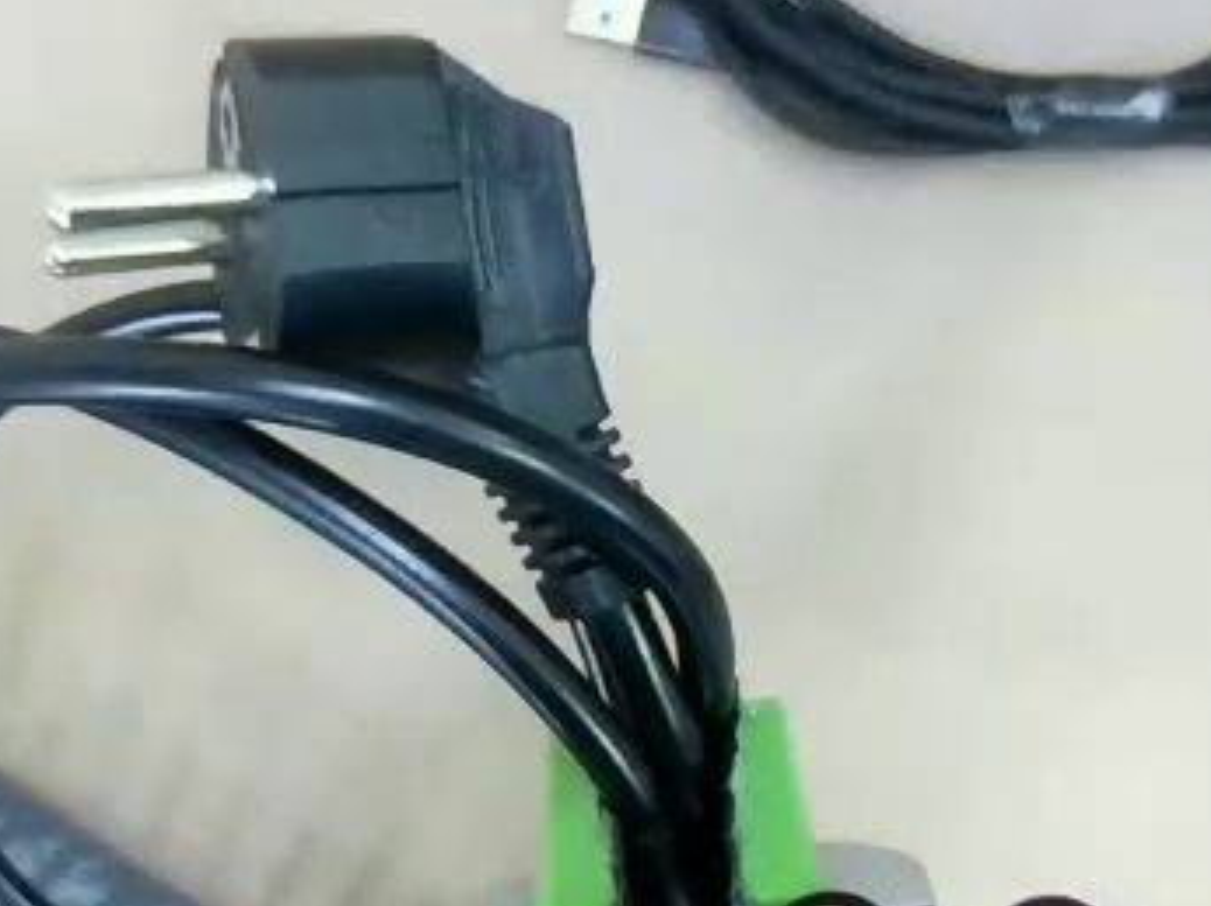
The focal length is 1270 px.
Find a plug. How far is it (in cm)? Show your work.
Position in the image: (383, 215)
Endpoints: (328, 362), (433, 47)
Apparent size = sqrt((433 - 328)^2 + (362 - 47)^2) = 332 px
Real size ≈ 3.2 cm
Depth = focal length * real size / apparent size = 1270 * 3.2 / 332 = 12.2 cm
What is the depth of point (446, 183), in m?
0.12
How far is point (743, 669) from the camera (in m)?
0.24
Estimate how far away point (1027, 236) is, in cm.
20.4
